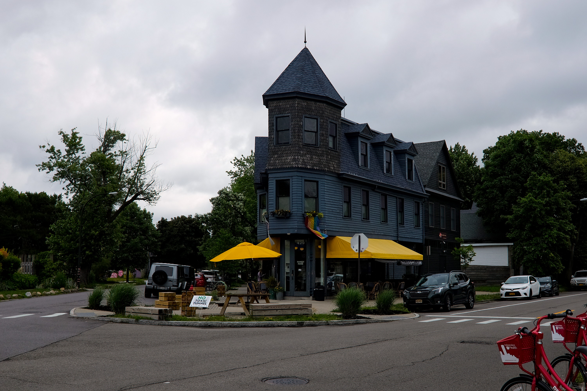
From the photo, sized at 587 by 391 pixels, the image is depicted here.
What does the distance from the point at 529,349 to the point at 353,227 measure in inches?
989

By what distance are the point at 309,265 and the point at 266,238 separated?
2.90m

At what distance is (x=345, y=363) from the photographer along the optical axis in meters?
9.18

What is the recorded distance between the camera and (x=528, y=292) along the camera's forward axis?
31.1 metres

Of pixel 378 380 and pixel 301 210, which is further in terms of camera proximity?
pixel 301 210

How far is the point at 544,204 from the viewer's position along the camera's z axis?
142 ft

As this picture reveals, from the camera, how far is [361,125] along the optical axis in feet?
104

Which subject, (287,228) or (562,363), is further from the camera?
(287,228)

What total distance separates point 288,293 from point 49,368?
740 inches

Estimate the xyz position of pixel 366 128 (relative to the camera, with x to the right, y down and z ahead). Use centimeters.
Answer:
(440, -401, 3181)

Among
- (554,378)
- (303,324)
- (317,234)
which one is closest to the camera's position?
(554,378)

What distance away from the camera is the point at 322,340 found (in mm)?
12258

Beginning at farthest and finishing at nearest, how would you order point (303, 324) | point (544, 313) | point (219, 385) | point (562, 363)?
point (544, 313) > point (303, 324) > point (219, 385) > point (562, 363)

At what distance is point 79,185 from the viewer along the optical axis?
50.1 m

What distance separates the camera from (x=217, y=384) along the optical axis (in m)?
7.42

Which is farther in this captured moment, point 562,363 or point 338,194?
point 338,194

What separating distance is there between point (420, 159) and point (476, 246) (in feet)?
54.1

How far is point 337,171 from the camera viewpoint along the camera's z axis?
28578 mm

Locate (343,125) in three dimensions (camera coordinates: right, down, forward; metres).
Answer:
(2.97, -4.20, 31.59)

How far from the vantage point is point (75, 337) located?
42.0 feet

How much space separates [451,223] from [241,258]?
2552 centimetres

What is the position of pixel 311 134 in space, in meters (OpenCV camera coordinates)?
(0.94, -3.24, 27.89)

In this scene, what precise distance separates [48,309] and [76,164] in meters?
32.7
